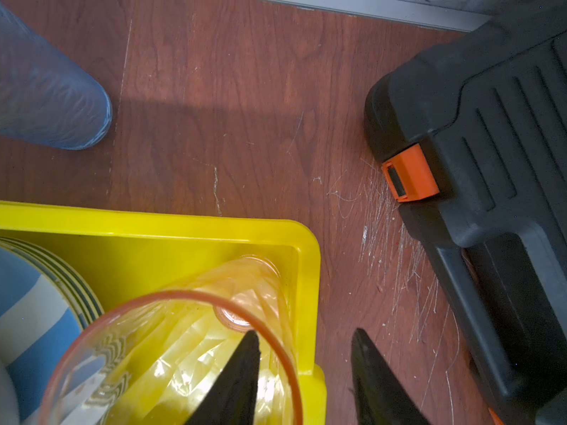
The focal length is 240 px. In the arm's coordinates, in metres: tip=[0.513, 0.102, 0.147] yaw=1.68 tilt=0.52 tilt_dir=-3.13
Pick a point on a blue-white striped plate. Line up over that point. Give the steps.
Blue-white striped plate: pixel (29, 326)
Going straight down, the gripper lands at: (299, 309)
Gap right in the picture: about -0.193 m
Gap up in the picture: about -0.026 m
Picture right, in the arm's axes = (cos(yaw), sin(yaw)) = (cos(1.68), sin(1.68)) = (-0.109, 0.994)
Picture up, in the arm's axes = (-sin(yaw), cos(yaw)) = (-0.994, -0.109)
Move = gap right * picture right + gap up * picture up = -0.193 * (-0.109, 0.994) + (-0.026) * (-0.994, -0.109) = (0.047, -0.189) m
New position = tip + move = (0.513, 0.102) + (0.047, -0.189) = (0.560, -0.087) m
Distance to move = sqrt(0.047^2 + (-0.189)^2) = 0.195 m
Lined up already (within 0.02 m)? 0.195 >= 0.02, so no
